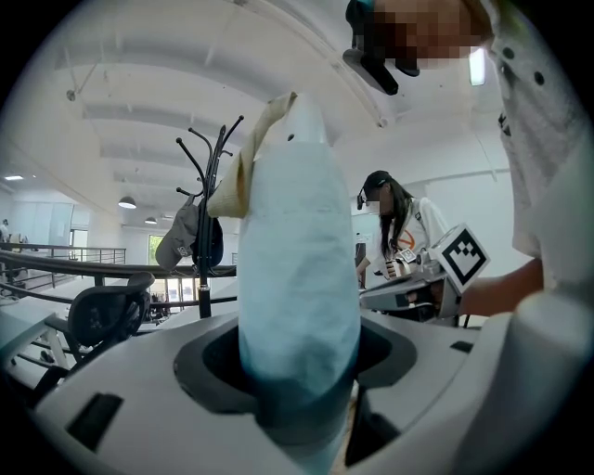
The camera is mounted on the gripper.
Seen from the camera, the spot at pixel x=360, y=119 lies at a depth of 7 feet.
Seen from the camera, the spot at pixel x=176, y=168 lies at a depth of 10 feet.
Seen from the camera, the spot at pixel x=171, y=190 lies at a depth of 12 feet.
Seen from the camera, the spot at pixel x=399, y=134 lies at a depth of 6 feet.
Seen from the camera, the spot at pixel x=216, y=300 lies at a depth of 3 feet.
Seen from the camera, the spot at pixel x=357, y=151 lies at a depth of 8 feet.
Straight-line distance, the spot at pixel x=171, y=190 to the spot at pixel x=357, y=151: 18 feet.
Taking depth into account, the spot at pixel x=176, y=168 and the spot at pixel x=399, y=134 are 18 feet apart.
